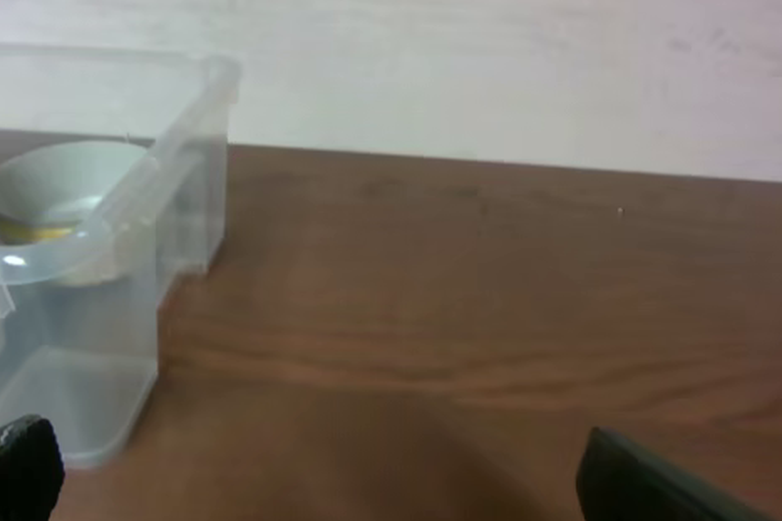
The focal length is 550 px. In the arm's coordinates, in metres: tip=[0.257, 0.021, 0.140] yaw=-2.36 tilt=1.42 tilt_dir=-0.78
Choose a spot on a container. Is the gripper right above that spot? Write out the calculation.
Container: pixel (36, 96)
Spot straight below the gripper: below the picture
Offset right in the picture ≈ -0.216 m
Offset up in the picture ≈ 0.356 m
Picture right, in the arm's axes = (cos(yaw), sin(yaw)) = (cos(-2.36), sin(-2.36)) = (-0.710, -0.704)
Picture up, in the arm's axes = (-sin(yaw), cos(yaw)) = (0.704, -0.710)
Move = offset right × picture right + offset up × picture up = -0.216 × (-0.710, -0.704) + 0.356 × (0.704, -0.710) = (0.404, -0.101) m
New position = tip + move = (0.257, 0.021) + (0.404, -0.101) = (0.661, -0.080) m
Length of the move = √(0.404² + (-0.101)²) = 0.416 m
Lined up (within 0.02 m)? 0.416 ≥ 0.02, so no
